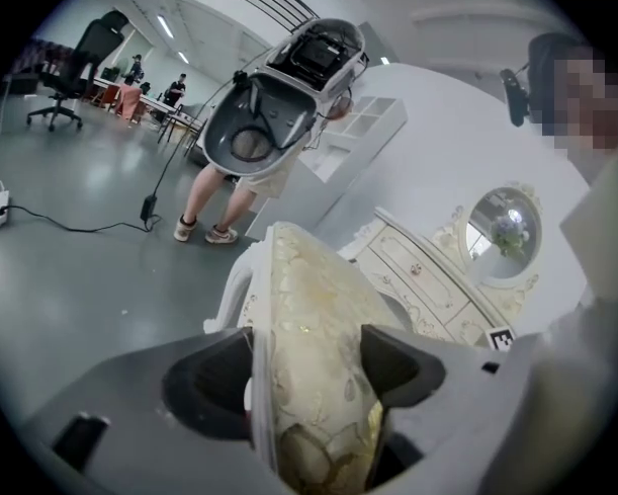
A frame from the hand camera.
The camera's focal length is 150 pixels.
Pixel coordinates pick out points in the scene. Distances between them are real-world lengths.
<question>What's the spatial distance between point [370, 362] and point [375, 343]?</question>
<answer>0.6 inches or so.</answer>
<question>Can you tell me which is farther away, point [368, 355] or point [215, 362]?</question>
<answer>My answer is point [368, 355].</answer>
<question>how far away is point [396, 335] from the camera in this shot</question>
<answer>2.4 inches or so.</answer>
<question>How far does the camera sit from point [370, 362]?</question>
<answer>Maybe 2.7 inches.</answer>
